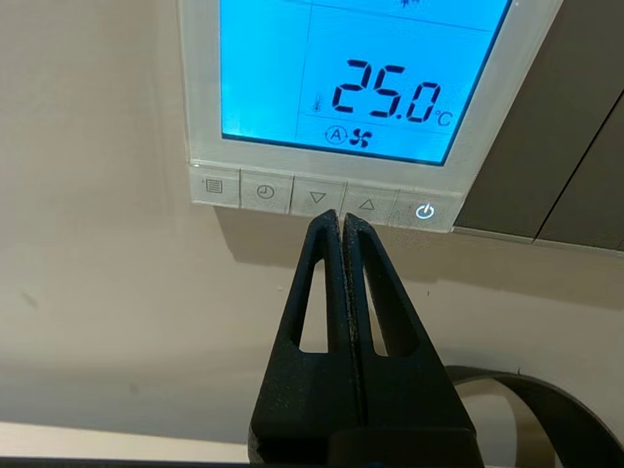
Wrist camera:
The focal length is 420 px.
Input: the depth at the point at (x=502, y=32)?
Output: 3.8 inches
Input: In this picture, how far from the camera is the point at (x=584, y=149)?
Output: 4.8 inches
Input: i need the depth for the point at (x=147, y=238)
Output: 6.7 inches
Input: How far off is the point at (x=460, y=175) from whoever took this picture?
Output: 4.9 inches
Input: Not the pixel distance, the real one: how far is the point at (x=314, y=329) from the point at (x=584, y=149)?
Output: 5.3 inches
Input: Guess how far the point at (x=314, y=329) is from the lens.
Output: 8.1 inches
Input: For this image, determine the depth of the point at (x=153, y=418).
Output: 11.3 inches
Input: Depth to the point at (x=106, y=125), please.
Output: 5.3 inches
